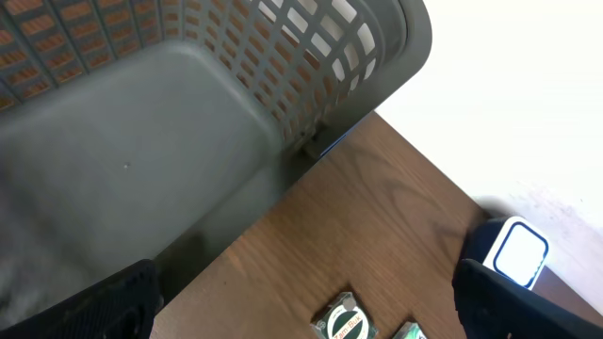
Q: What is the true 3D distance from point column 543, row 219 to point column 279, row 179? Answer in a sentence.
A: My estimate is 0.549 m.
Q: What's the depth to point column 305, row 263? Answer in a sentence.
A: It's 0.418 m away.
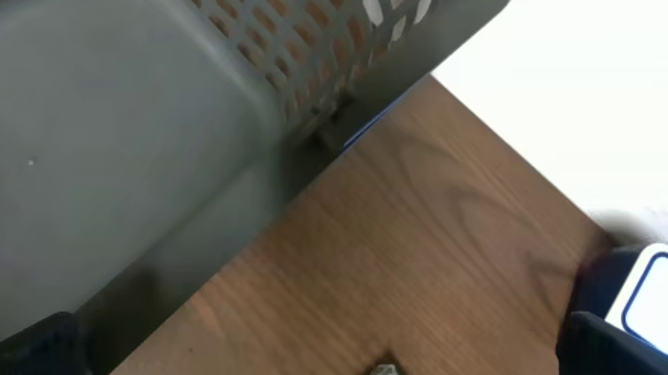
Q: What is the true 3D distance from point column 397, row 212 to point column 520, row 342? Answer in a sentence.
A: My estimate is 0.174 m.
Q: What's the depth to point column 232, row 76? Answer in a sentence.
A: It's 0.416 m away.
